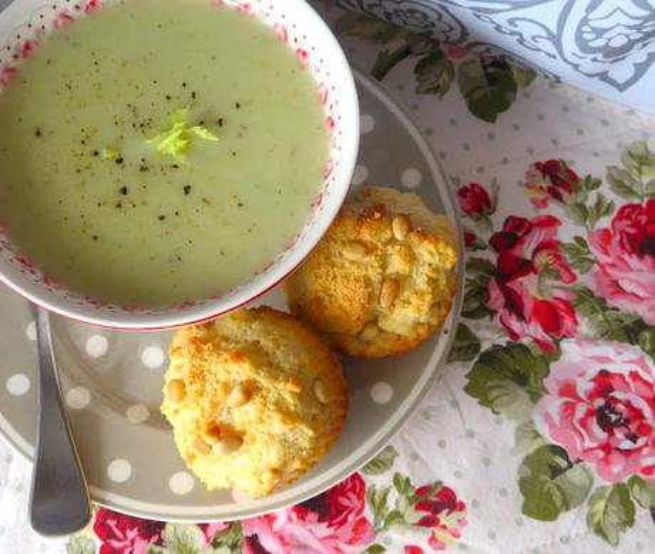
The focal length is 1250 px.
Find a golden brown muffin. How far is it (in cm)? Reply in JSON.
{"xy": [252, 399], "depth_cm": 48.1}
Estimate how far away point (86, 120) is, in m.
0.489
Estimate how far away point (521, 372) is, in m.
0.546
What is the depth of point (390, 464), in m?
0.537
